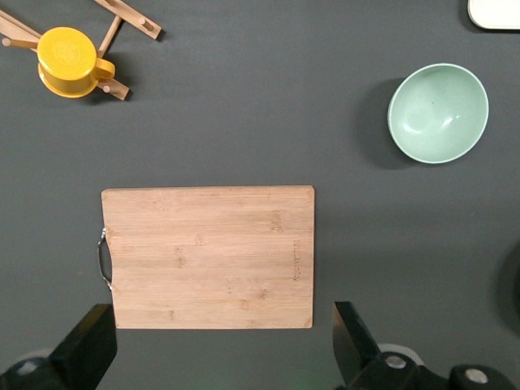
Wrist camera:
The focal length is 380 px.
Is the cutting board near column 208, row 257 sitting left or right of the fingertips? Left.
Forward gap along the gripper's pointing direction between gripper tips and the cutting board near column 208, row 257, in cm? 43.3 centimeters.
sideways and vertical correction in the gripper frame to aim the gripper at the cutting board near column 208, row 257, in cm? Left 5.5 centimeters, down 9.1 centimeters.
